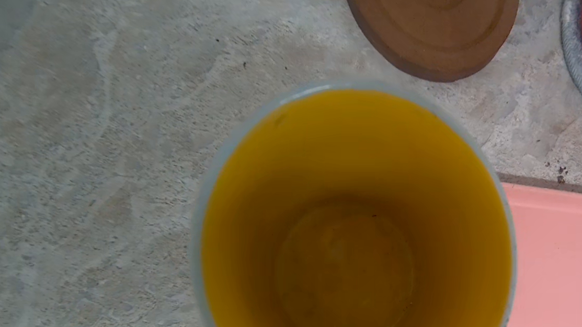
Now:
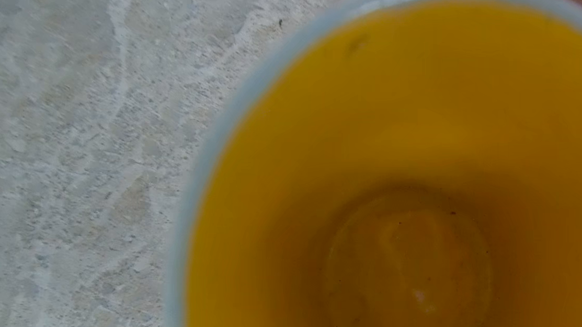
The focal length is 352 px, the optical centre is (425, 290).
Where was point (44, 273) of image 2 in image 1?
[29, 271]
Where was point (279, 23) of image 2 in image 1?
[243, 64]
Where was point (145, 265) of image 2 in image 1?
[126, 262]
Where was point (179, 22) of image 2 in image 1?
[157, 61]
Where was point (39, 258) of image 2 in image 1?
[25, 258]
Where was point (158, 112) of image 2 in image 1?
[138, 133]
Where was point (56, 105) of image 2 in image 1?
[44, 127]
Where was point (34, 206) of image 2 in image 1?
[22, 213]
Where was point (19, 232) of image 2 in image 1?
[6, 236]
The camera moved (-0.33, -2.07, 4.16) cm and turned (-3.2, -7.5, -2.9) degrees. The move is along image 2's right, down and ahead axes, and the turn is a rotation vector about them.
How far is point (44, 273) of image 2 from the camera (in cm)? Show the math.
Match in image 1: (29, 271)
Lens distortion: small
With the camera's turn undone = (29, 271) rotated by (3.2, 7.5, 2.9) degrees = (120, 238)
Parallax in x = 120 − 44 = 76 px
Pixels from centre = 120 − 425 = -305 px
Depth = (focal length × move right − pixels from centre × move ahead) ÷ parallax = (352 × (-0.33) − (-305) × 4.16) ÷ 76 = (-116.16 − (-1268.8)) ÷ 76 = 1152.64 ÷ 76 = 15.2 cm
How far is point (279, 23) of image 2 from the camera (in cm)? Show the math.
Match in image 1: (243, 64)
Lens distortion: small, but non-square pixels can throw off triangulation
Depth by eye ≈ 15.3 cm
